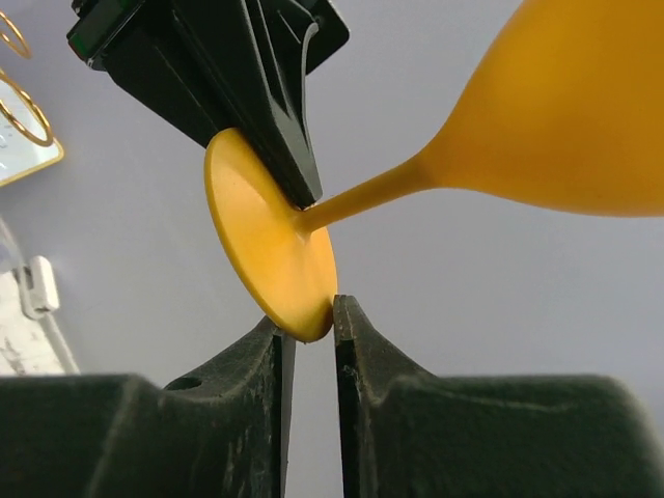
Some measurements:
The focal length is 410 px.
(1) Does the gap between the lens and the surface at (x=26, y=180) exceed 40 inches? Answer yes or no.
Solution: no
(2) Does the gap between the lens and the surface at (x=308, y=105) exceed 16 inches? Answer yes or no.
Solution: yes
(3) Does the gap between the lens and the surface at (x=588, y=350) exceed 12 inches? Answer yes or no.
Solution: yes
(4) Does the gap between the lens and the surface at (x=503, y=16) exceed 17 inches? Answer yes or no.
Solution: yes
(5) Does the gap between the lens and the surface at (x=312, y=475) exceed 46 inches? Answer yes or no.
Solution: no
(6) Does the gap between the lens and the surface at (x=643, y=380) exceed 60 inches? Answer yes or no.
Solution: no
